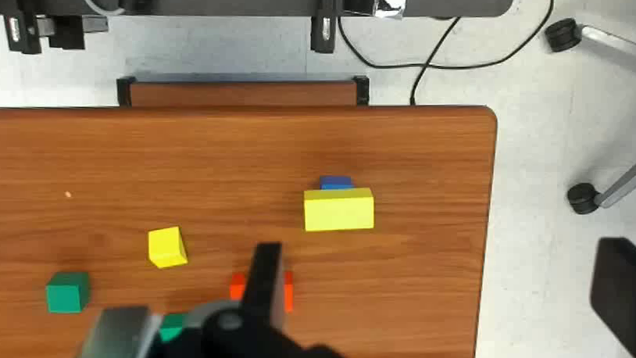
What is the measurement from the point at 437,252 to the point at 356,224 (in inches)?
5.25

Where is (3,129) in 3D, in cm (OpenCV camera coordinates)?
(-28.6, -4.5, 54.0)

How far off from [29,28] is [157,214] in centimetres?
19.8

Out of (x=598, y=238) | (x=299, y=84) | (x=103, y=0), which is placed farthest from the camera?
(x=598, y=238)

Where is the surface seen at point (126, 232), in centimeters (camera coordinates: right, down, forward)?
(-18.6, 5.2, 56.7)

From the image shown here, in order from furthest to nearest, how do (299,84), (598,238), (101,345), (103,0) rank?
(598,238), (299,84), (103,0), (101,345)

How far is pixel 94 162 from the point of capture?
54.8 centimetres

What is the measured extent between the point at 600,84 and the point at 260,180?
98.6cm

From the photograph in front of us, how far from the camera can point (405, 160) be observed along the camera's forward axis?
1.802ft

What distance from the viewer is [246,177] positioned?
55.2 cm

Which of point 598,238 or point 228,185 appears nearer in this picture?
point 228,185

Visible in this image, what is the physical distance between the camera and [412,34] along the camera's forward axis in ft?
4.015

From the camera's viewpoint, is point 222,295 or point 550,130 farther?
point 550,130

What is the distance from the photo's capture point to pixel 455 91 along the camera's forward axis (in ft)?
4.104

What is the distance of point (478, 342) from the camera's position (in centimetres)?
143.2

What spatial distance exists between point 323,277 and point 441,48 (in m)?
0.788

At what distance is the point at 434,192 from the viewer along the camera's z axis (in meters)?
0.559

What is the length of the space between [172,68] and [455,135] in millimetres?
875

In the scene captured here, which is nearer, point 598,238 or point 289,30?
point 289,30

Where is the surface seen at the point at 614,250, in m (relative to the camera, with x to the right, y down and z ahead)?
(0.077, 0.019, 0.146)

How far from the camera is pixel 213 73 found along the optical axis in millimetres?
1268

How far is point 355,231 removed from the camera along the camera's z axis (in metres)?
0.571

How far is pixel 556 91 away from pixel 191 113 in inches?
38.01
